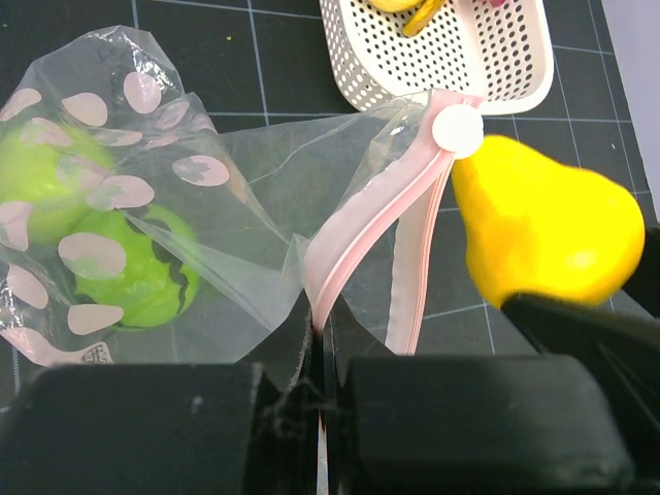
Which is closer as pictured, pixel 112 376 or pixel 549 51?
pixel 112 376

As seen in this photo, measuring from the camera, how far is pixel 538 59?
1.371ft

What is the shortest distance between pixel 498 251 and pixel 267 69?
308mm

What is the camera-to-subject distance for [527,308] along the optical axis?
16.3 cm

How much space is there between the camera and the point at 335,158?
39.3 centimetres

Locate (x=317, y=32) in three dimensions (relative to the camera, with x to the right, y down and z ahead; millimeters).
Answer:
(-14, -225, 416)

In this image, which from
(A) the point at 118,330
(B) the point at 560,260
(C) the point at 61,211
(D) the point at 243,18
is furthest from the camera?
(D) the point at 243,18

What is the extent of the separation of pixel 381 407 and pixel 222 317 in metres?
0.315

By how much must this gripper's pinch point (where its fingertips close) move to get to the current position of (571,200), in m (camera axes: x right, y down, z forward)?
(0.100, -0.038, 0.012)

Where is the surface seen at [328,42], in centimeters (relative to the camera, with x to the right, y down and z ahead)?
(-0.2, -19.8, 38.5)

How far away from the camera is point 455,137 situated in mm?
120

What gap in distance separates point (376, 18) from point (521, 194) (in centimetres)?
36.0

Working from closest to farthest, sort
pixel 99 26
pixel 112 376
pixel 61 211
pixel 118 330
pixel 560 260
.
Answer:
pixel 112 376 < pixel 560 260 < pixel 61 211 < pixel 118 330 < pixel 99 26

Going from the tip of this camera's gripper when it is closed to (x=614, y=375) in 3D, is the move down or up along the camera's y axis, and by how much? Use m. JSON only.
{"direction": "down", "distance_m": 0.028}

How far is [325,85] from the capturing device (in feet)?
1.343

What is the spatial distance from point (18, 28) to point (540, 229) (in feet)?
1.302

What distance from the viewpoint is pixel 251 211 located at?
354mm

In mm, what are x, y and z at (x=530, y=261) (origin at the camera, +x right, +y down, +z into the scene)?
(80, 5, 162)

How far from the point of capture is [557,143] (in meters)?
0.528

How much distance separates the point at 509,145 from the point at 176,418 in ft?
0.583

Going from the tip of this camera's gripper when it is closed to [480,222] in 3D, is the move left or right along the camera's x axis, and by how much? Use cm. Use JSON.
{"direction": "right", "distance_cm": 6.8}

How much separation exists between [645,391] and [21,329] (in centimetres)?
34.5

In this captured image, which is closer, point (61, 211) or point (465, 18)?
point (61, 211)

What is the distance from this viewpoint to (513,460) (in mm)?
29

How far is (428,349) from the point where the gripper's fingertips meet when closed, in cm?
28.8

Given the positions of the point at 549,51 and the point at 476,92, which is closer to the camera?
the point at 549,51

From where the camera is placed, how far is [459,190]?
0.183 meters
